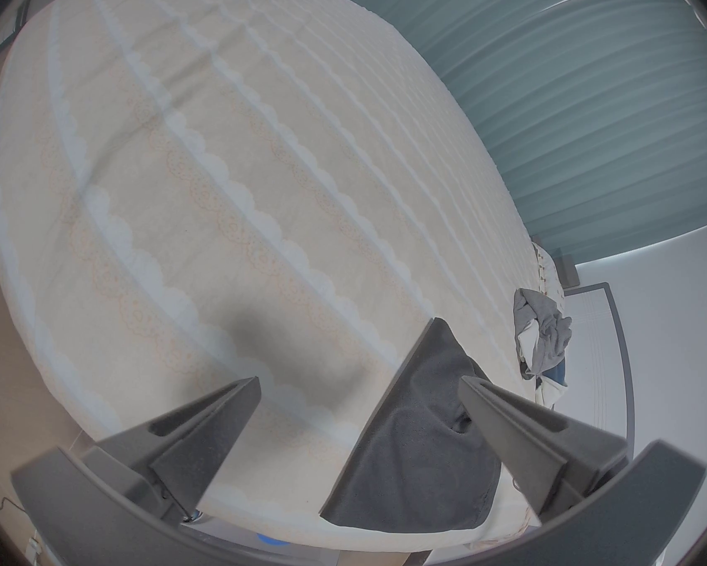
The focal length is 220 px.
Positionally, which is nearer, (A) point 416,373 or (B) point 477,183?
(A) point 416,373

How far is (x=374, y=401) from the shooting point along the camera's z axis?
16.7 cm

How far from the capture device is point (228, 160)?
13.0 cm

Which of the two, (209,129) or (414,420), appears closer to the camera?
(209,129)

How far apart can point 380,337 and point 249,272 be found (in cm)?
11.9

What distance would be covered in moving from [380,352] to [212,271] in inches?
5.60

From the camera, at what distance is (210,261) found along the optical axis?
4.53 inches

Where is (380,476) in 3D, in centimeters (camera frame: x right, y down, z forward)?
(2.2, 15.8, 14.1)

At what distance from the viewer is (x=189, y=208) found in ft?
0.36

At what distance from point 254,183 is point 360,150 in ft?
0.46

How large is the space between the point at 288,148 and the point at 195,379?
0.604 feet

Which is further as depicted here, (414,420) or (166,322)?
(414,420)

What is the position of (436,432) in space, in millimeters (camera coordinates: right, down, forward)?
(84, 152, 185)

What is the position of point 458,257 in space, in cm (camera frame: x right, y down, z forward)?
(16.4, -4.0, 31.5)

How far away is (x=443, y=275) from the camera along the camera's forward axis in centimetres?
27.3

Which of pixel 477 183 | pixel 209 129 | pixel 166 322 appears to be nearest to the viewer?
pixel 166 322

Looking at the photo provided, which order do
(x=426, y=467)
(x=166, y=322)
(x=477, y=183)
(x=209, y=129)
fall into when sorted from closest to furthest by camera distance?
(x=166, y=322), (x=209, y=129), (x=426, y=467), (x=477, y=183)

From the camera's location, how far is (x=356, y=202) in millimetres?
201

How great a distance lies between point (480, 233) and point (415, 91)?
1.292ft

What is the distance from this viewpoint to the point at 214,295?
11.4 centimetres

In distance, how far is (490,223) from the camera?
0.50m

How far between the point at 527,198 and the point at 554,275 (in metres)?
0.60

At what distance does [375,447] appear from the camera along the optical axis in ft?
0.48
